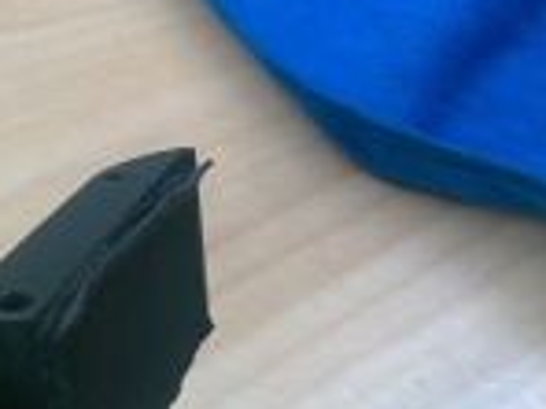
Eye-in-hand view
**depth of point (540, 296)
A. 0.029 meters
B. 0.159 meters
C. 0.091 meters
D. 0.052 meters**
B. 0.159 meters

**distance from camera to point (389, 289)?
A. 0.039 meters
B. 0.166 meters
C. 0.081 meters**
B. 0.166 meters

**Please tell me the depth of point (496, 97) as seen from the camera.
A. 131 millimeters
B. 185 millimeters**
B. 185 millimeters

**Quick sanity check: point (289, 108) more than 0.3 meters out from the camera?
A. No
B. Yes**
A. No

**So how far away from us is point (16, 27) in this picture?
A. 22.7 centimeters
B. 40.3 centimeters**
A. 22.7 centimeters

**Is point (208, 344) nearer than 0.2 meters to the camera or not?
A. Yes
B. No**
A. Yes

